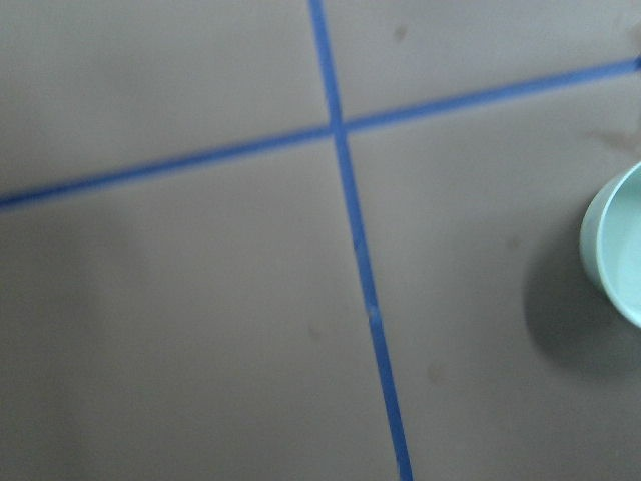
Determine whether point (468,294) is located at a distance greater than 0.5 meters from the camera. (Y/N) N
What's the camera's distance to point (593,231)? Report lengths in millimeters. 312 millimeters
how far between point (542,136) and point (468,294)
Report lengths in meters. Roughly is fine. 0.12 meters
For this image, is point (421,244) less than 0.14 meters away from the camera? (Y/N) N
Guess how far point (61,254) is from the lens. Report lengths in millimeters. 346 millimeters
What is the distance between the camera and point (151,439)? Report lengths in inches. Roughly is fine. 14 inches
